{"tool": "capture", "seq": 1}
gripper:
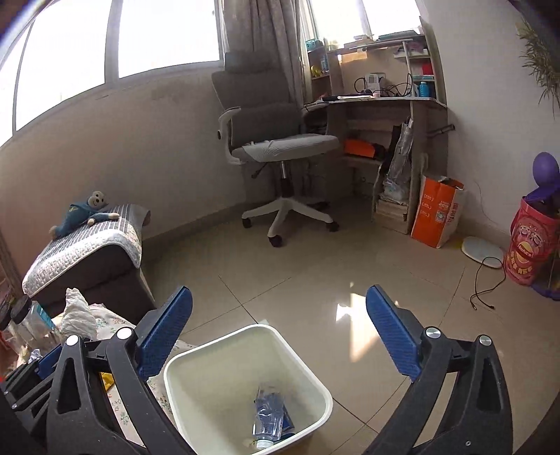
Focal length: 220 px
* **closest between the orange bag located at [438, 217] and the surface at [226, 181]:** the orange bag located at [438, 217]
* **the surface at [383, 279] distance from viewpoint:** 75.6 centimeters
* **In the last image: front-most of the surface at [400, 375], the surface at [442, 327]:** the surface at [400, 375]
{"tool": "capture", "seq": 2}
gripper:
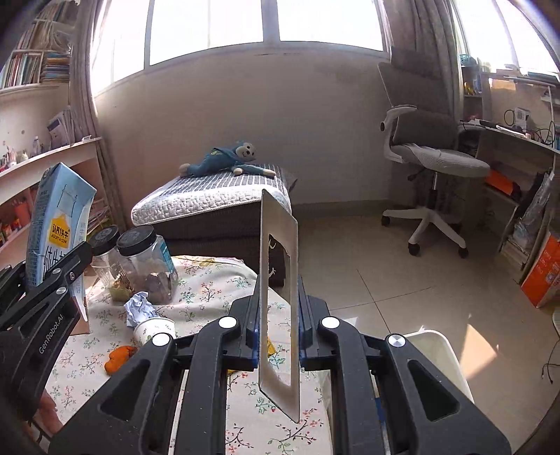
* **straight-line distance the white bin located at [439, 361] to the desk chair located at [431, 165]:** 73.9 centimeters
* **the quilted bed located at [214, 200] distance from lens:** 63.4 centimeters
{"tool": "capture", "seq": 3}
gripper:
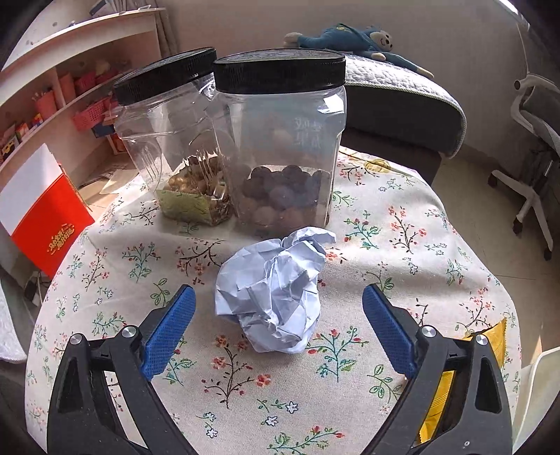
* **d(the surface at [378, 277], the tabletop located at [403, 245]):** 5.4 centimeters
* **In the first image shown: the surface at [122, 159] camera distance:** 92.1 centimeters
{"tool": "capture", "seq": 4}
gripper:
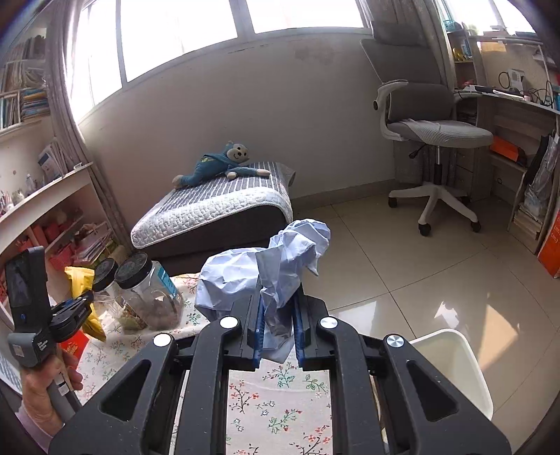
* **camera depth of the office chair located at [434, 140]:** 60.6 centimeters
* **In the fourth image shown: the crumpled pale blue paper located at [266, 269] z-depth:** 9.5 centimeters
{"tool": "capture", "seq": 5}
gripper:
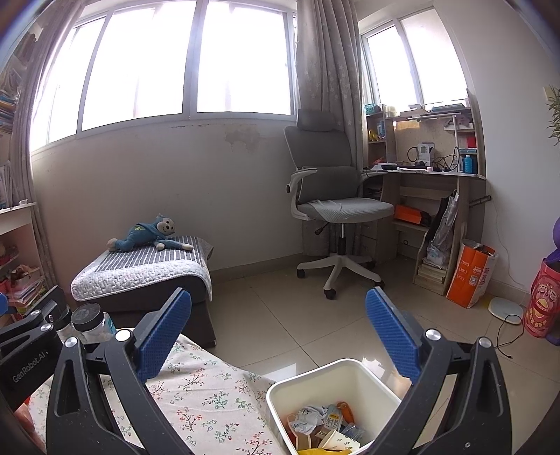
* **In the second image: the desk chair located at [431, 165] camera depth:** 69.4 centimeters
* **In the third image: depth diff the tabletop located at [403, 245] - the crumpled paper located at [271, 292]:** 9.9 centimeters
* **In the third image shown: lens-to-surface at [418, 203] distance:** 22.3 centimeters
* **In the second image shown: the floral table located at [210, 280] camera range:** 46.0 centimeters
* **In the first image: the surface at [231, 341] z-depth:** 33.7 centimeters
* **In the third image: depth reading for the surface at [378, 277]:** 16.5 centimeters
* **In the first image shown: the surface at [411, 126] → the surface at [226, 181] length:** 111.4 centimeters
